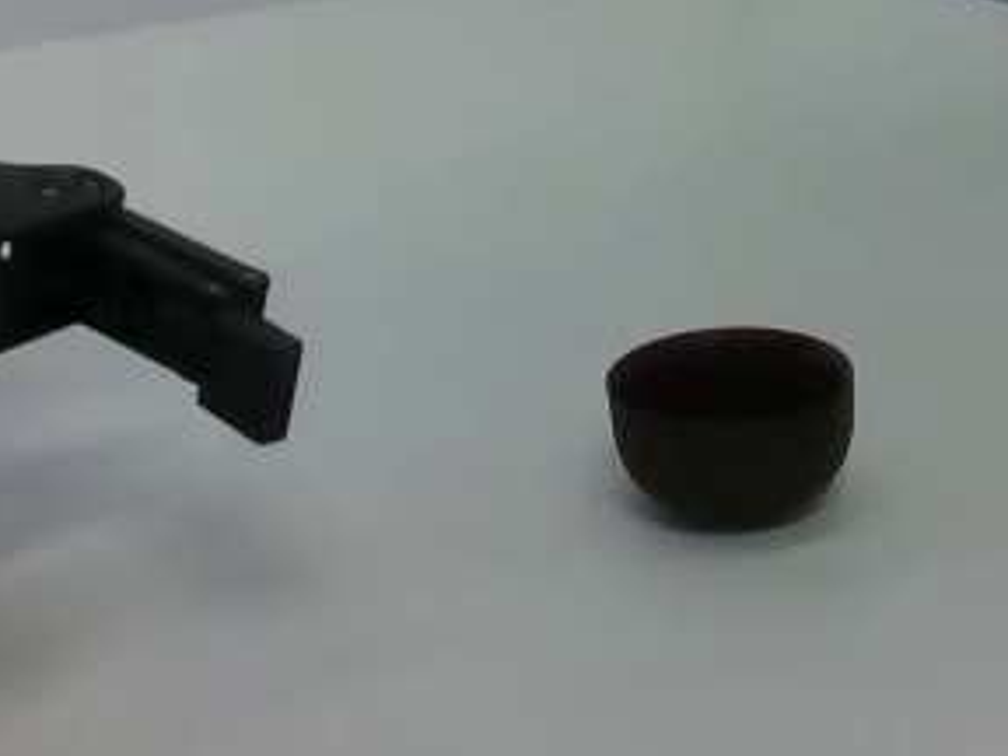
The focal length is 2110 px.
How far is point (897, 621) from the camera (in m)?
0.396
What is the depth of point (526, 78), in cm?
78.7
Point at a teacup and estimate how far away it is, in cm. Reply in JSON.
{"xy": [729, 421], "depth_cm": 41.4}
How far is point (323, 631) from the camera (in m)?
0.401
